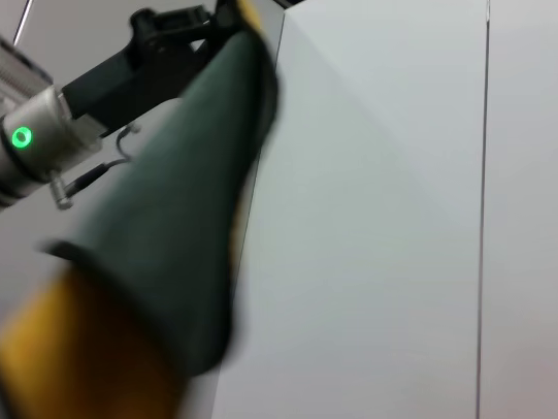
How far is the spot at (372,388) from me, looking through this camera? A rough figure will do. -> 78 centimetres
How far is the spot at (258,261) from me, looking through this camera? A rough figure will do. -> 98 centimetres
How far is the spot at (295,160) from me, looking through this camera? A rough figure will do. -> 101 centimetres
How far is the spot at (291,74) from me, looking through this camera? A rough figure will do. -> 110 centimetres
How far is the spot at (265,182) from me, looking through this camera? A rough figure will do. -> 104 centimetres
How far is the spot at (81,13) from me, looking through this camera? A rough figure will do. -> 87 centimetres
